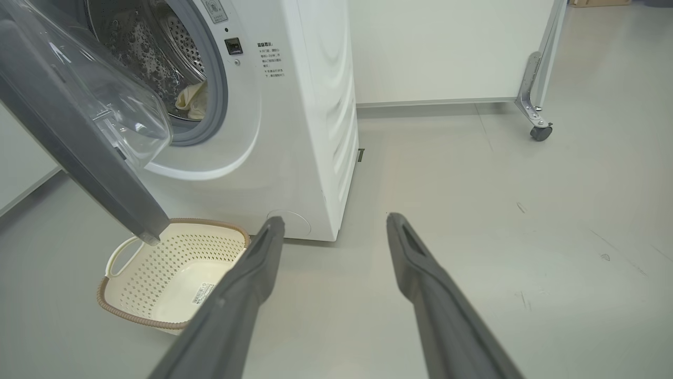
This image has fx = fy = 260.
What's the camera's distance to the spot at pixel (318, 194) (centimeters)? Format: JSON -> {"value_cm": 52.8}
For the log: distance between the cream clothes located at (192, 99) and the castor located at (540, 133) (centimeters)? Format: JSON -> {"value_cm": 103.5}
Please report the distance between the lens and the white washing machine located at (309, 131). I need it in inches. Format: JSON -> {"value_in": 16.8}
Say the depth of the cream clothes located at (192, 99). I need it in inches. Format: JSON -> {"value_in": 22.2}
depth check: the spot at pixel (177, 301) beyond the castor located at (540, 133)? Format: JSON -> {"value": false}
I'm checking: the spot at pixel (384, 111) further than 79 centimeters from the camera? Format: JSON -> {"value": true}
